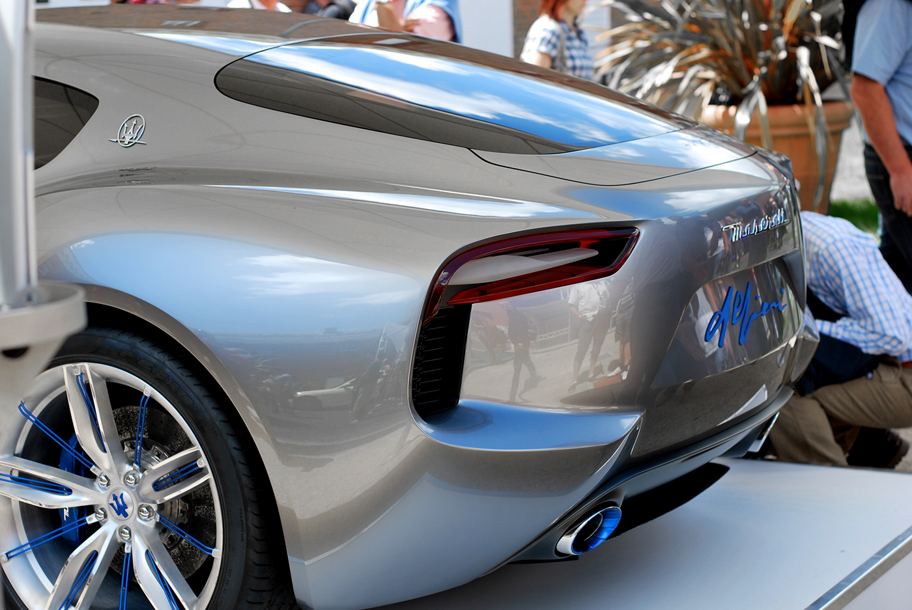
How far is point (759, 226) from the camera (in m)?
3.780
